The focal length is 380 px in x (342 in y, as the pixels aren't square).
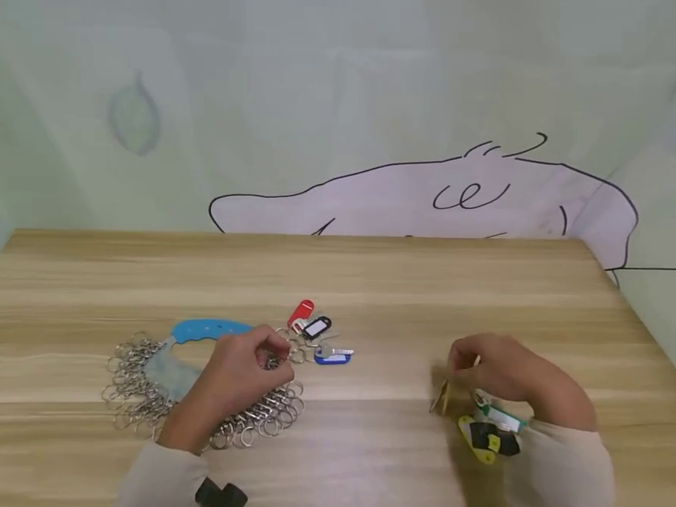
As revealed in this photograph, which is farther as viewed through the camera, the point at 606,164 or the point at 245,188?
the point at 606,164

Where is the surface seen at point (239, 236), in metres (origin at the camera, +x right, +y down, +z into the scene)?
(-0.164, -0.031, 0.609)

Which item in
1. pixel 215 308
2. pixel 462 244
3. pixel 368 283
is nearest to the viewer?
pixel 215 308

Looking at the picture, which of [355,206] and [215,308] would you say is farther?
[355,206]

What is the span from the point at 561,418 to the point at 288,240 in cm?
42.8

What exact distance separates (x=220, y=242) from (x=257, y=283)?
0.333ft

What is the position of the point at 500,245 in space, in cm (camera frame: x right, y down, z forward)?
(28.4, -1.7, 70.3)

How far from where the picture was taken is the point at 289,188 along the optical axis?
55.1cm

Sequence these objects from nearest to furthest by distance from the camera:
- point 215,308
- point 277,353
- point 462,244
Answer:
point 277,353, point 215,308, point 462,244

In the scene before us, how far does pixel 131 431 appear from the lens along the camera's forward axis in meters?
0.408

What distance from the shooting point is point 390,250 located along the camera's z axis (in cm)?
65.3

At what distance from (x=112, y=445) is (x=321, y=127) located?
47.4cm

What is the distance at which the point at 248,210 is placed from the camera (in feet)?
1.930

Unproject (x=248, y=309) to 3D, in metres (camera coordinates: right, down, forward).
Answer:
(-0.130, 0.090, 0.530)

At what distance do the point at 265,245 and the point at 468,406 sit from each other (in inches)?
14.95

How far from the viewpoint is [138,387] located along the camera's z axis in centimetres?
43.5

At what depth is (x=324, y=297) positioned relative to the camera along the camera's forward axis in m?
0.574

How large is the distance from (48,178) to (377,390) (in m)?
0.547

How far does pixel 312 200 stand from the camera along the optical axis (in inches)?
22.95

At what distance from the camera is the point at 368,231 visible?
663 mm

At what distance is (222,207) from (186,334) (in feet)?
0.731

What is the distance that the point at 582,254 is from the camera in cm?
71.1
